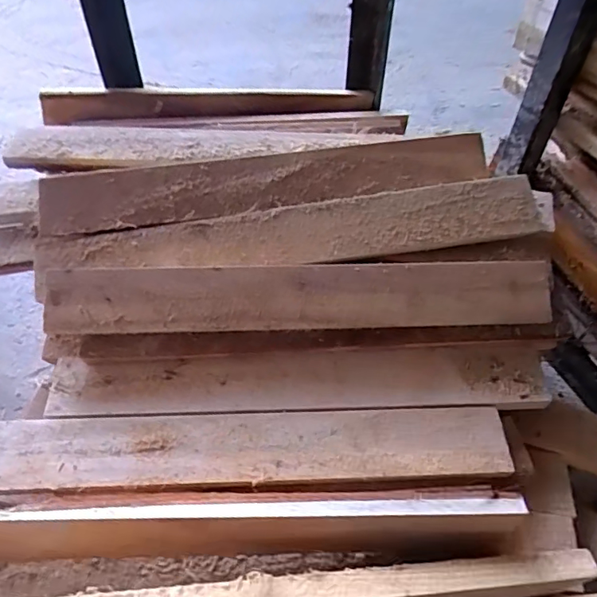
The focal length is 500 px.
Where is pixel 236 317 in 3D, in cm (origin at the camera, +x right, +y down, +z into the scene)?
(-6.0, 1.8, 48.2)

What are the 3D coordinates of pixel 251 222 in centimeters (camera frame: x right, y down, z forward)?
(-4.9, -7.8, 51.3)

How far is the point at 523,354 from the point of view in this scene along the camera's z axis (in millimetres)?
513

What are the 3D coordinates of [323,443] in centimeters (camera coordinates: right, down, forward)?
(2.3, 13.4, 45.9)

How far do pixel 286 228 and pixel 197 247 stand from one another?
9.4cm

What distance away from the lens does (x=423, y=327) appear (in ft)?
1.648

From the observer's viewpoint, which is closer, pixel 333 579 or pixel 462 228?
pixel 333 579

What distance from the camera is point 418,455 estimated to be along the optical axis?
17.95 inches

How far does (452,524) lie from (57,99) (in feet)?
2.332

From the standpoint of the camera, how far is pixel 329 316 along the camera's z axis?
18.99 inches

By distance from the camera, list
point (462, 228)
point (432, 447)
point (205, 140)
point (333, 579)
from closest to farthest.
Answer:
point (333, 579)
point (432, 447)
point (462, 228)
point (205, 140)

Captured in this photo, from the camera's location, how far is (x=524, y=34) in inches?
23.65

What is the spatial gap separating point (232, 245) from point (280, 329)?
0.330 feet

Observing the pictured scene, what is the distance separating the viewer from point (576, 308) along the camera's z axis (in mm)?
655

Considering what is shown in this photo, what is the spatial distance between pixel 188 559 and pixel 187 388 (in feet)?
0.498

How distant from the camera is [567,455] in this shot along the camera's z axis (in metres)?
0.508

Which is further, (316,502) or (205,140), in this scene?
(205,140)

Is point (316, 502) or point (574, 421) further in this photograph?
point (574, 421)

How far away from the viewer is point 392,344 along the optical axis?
19.99 inches

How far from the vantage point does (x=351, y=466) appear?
0.451 metres

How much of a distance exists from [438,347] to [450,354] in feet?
0.050

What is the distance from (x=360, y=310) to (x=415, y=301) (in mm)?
56

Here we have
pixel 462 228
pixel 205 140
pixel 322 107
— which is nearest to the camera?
pixel 462 228
